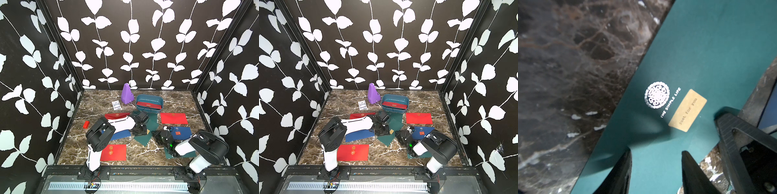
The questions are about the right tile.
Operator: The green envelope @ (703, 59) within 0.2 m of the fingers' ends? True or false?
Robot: true
